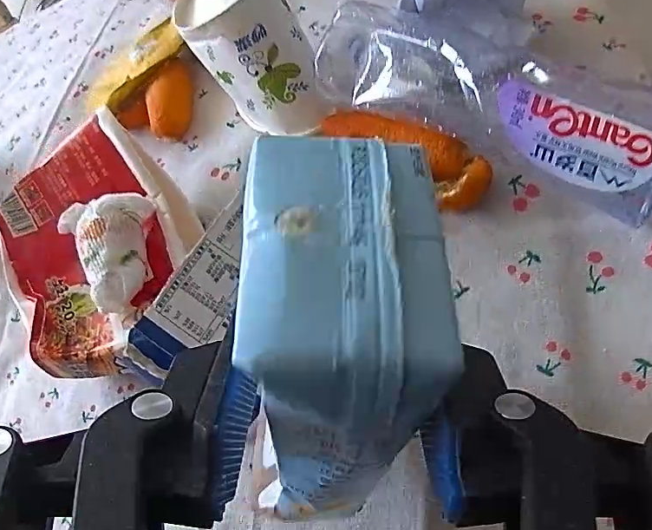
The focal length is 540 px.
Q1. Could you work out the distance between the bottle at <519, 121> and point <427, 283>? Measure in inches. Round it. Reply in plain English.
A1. 5 inches

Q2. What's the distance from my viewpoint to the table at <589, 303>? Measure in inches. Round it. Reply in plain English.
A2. It's about 7 inches away.

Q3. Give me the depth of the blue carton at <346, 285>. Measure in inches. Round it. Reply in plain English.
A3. 3 inches or so.

